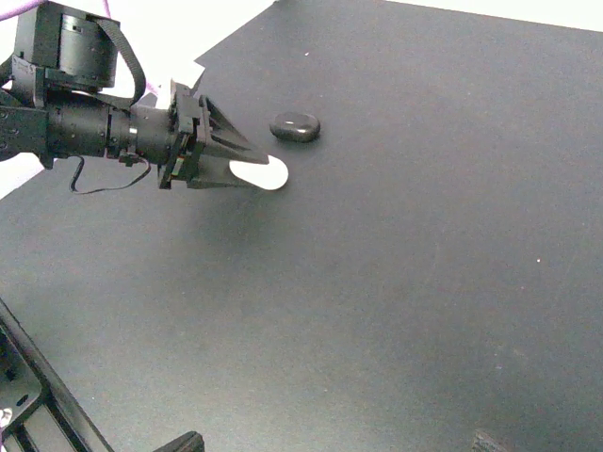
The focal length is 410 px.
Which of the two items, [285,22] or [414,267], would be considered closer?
[414,267]

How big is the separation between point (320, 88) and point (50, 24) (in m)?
0.341

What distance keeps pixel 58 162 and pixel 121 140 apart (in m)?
0.321

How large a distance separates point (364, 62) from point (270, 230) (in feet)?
1.033

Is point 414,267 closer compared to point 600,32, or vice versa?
point 414,267

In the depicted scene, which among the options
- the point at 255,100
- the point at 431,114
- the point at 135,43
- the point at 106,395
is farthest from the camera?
the point at 135,43

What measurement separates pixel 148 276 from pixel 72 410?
0.135 metres

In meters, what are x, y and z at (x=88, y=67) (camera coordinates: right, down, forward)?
(-0.167, -0.125, 0.330)

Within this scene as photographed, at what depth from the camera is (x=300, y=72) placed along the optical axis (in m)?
0.612

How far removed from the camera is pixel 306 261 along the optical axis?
15.57 inches

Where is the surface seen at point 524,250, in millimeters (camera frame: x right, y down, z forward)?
(197, 21, 346)

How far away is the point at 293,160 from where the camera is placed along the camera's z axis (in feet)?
1.611

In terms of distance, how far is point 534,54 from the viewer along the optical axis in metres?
0.513

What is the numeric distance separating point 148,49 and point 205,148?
1.418ft

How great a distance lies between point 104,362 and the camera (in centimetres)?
38.1

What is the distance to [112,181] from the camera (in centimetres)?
55.1

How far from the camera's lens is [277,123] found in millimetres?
507

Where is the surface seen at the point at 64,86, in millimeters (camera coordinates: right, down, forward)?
(-189, -112, 337)

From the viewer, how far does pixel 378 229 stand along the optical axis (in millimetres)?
398

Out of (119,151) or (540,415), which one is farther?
(119,151)

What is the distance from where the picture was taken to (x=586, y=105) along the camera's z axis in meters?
0.434

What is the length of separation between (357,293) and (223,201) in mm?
200

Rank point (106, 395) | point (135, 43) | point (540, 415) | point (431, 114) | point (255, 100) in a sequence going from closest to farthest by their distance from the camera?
point (540, 415) < point (106, 395) < point (431, 114) < point (255, 100) < point (135, 43)
